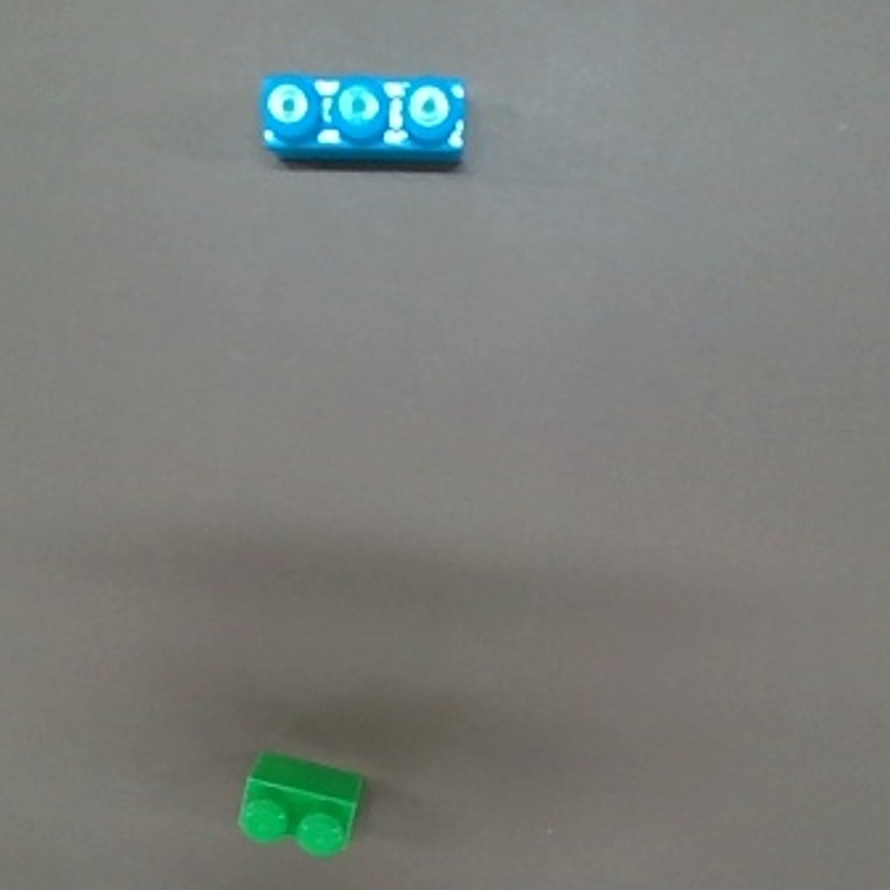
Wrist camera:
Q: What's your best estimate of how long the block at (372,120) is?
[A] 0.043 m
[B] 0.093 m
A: [B]
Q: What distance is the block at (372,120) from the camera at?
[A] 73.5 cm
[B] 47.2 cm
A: [B]
